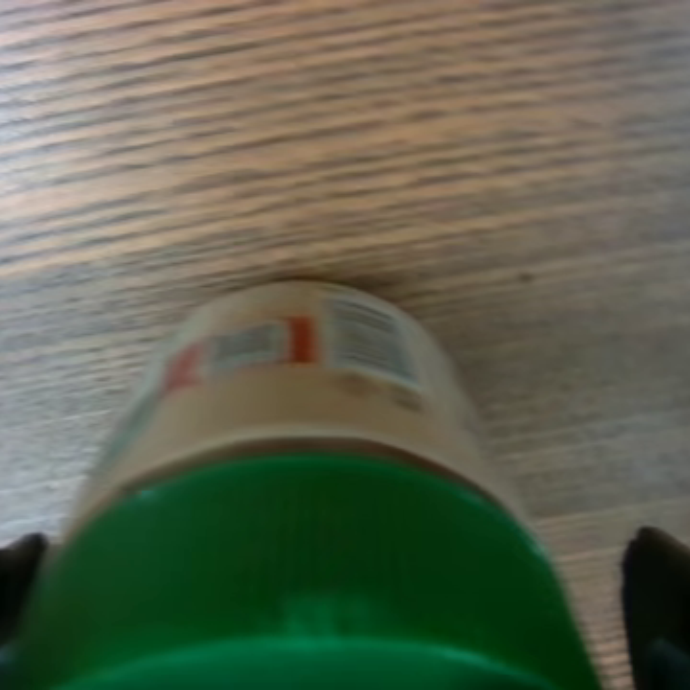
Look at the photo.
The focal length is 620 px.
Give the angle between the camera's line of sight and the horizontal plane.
66°
